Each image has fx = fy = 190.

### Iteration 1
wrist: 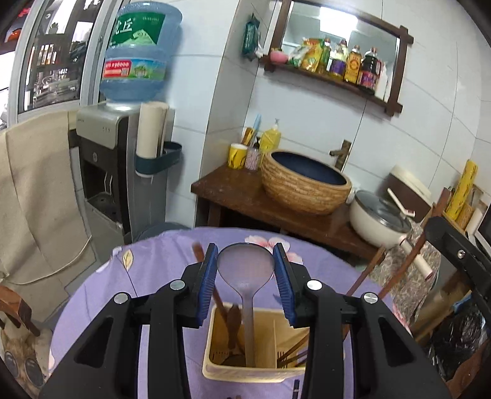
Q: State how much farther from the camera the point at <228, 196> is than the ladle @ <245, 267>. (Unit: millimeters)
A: Depth difference is 568 mm.
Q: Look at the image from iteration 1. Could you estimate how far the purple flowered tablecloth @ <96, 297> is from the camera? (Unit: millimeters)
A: Somewhere near 239 mm.

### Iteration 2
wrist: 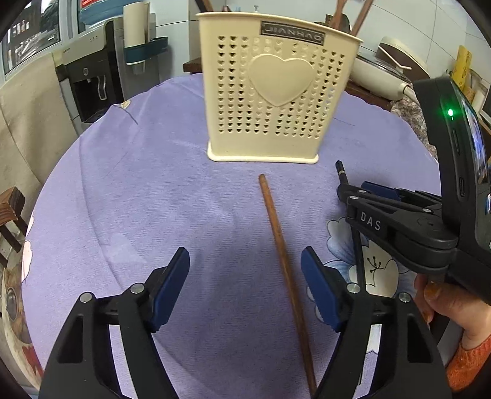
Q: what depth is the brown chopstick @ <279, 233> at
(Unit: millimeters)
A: 154 mm, roughly.
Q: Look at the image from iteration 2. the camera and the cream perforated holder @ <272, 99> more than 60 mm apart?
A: yes
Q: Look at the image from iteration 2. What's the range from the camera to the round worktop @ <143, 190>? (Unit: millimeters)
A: About 177 mm.
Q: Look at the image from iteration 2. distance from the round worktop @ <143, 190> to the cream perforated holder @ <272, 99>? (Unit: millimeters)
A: My estimate is 152 mm.
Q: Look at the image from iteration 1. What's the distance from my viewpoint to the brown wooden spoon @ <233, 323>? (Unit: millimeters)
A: 172 mm.
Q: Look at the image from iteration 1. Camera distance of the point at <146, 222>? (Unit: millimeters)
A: Depth: 774 mm.
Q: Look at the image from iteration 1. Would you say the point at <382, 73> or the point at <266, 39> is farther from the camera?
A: the point at <266, 39>
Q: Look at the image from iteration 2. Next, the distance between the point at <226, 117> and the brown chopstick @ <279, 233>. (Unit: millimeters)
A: It's about 116 mm.
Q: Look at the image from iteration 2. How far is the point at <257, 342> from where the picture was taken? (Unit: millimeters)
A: The point at <257, 342> sits about 104 mm away.
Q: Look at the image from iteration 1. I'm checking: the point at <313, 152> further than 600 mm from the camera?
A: yes
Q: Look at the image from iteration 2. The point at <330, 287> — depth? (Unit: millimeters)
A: 72 mm, roughly.
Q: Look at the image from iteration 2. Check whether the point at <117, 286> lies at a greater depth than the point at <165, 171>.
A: no
